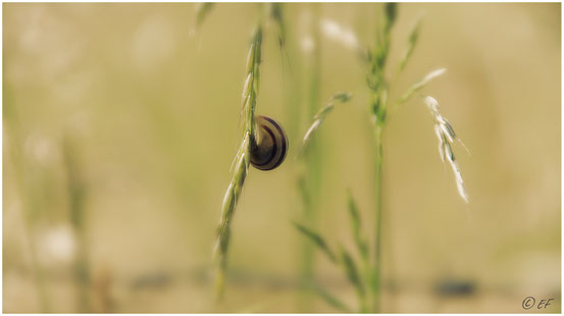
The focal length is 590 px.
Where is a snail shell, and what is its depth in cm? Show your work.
Pixel: (268, 145)
Edges: (266, 169), (269, 117)
Apparent size = √((269 - 266)² + (169 - 117)²) = 52 px
Real size ≈ 1.7 cm
Depth = focal length · real size / apparent size = 590 · 1.7 / 52 = 19.3 cm
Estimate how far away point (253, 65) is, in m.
0.181
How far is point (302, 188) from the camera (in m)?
0.267
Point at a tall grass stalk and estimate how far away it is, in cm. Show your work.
Pixel: (379, 128)
Edges: (376, 309), (389, 3)
Apparent size = √((389 - 376)² + (309 - 3)²) = 306 px
Real size ≈ 10.5 cm
Depth = focal length · real size / apparent size = 590 · 10.5 / 306 = 20.2 cm
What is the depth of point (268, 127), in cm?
19.8
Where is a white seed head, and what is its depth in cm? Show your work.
Pixel: (446, 142)
Edges: (427, 75), (466, 202)
Apparent size = √((466 - 427)² + (202 - 75)²) = 133 px
Real size ≈ 4.1 cm
Depth = focal length · real size / apparent size = 590 · 4.1 / 133 = 18.2 cm
